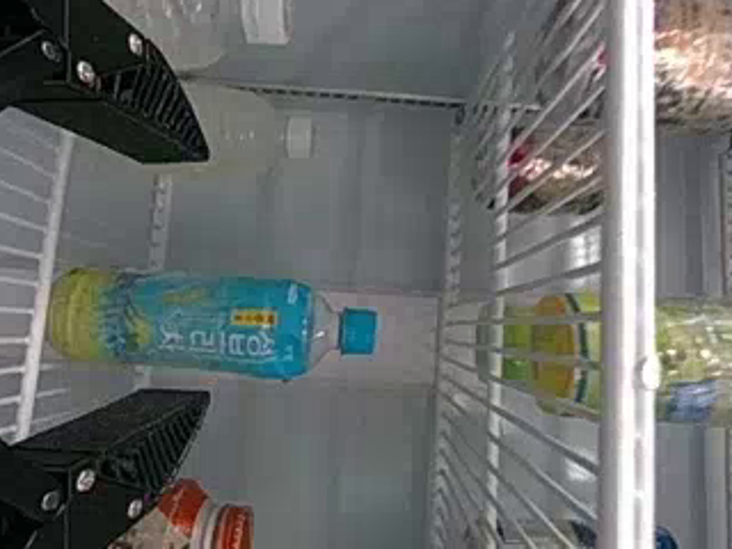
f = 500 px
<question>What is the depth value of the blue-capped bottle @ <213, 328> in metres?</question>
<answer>0.306 metres.</answer>
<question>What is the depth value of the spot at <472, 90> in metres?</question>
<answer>0.447 metres.</answer>
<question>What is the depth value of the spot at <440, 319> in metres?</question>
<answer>0.479 metres.</answer>
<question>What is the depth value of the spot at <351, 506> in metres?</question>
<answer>0.474 metres.</answer>
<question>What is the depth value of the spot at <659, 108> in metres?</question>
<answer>0.223 metres.</answer>
